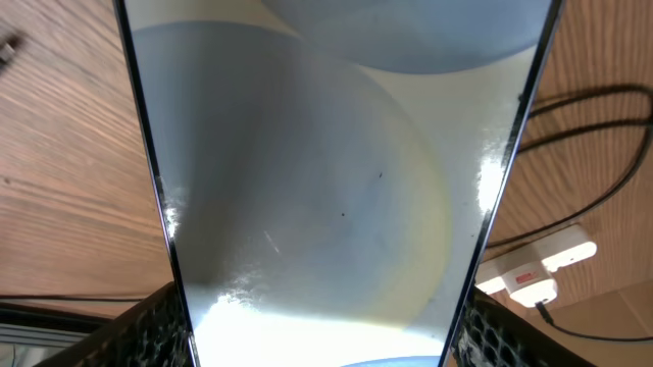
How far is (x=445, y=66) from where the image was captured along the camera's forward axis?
5.9 centimetres

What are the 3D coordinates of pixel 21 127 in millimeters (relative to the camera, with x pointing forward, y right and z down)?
(179, -166, -31)

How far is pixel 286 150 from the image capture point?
67 mm

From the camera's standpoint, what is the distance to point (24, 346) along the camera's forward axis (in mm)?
346

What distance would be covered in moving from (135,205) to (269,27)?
230 millimetres

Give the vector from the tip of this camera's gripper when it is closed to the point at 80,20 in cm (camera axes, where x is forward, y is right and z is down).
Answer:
(4.9, -10.8, -10.5)

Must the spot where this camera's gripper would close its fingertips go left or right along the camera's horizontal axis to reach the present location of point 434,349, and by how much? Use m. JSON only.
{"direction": "right", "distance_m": 0.030}

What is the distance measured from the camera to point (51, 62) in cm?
15.5

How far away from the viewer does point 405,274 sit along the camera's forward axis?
3.15 inches

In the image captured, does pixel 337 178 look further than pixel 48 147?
No

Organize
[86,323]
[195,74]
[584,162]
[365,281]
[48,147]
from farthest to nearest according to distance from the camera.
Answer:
[86,323]
[584,162]
[48,147]
[365,281]
[195,74]

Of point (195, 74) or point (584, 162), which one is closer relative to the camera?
point (195, 74)

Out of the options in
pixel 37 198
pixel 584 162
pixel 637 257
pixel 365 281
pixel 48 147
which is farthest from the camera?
pixel 637 257

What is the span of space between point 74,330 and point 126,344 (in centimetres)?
39.9

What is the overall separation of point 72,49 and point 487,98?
7.07 inches

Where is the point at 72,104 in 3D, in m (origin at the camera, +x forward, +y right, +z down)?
(0.173, -0.134, -0.042)

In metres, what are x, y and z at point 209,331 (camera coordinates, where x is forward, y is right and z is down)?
(0.088, -0.031, 0.039)

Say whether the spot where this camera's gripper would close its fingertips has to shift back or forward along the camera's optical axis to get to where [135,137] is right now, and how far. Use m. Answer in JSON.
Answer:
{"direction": "forward", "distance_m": 0.099}

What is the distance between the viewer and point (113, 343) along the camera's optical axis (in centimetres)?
6.1

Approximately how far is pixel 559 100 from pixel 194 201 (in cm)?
25.1

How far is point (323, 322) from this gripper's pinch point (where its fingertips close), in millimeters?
8

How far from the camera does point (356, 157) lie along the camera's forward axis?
68mm

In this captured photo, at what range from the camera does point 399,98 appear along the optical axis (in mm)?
62

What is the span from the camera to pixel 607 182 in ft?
1.047

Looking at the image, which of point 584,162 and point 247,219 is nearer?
point 247,219

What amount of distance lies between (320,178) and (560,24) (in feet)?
0.631

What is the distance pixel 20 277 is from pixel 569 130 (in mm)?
473
